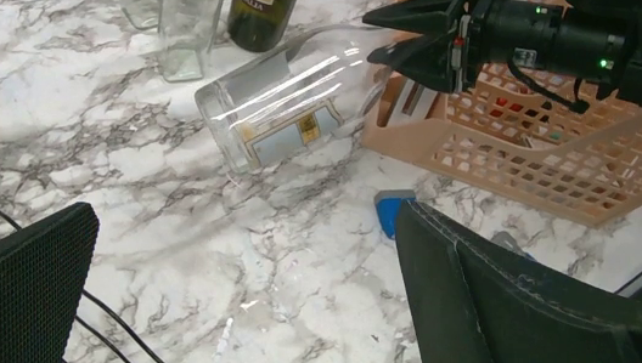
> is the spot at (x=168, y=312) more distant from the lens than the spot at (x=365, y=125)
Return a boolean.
False
